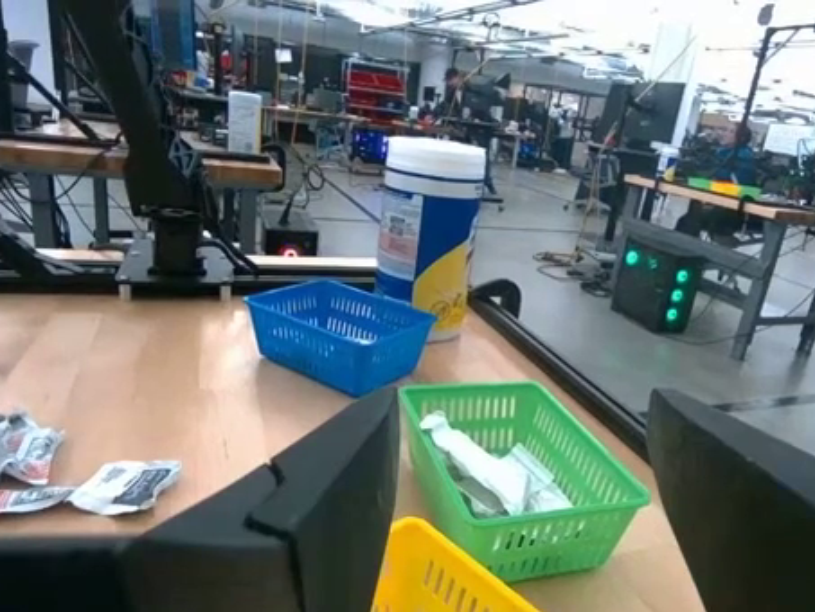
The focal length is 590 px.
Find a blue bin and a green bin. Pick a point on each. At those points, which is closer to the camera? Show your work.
Blue bin: at (342, 317), depth ≈ 65.2 cm
Green bin: at (529, 546), depth ≈ 33.6 cm
Compare the depths: 33.6 < 65.2
Closer: green bin
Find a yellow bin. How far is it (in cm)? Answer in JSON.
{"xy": [443, 602], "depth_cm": 27.0}
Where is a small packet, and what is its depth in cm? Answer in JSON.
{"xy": [126, 485], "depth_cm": 36.8}
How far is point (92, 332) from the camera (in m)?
0.568
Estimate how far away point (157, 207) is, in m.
0.643
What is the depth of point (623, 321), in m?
3.117
